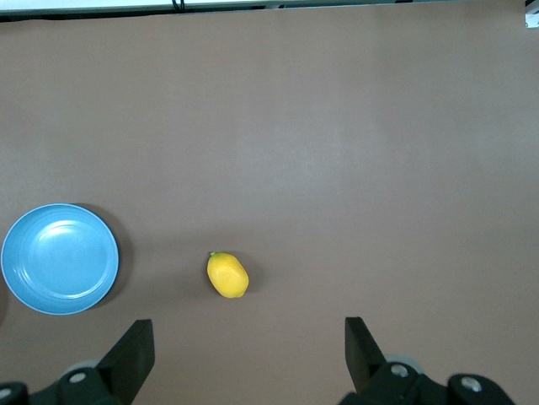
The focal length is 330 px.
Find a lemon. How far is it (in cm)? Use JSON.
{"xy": [228, 275], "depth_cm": 55.6}
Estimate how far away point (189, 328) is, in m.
0.62
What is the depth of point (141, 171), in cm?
59.8
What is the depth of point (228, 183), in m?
0.61
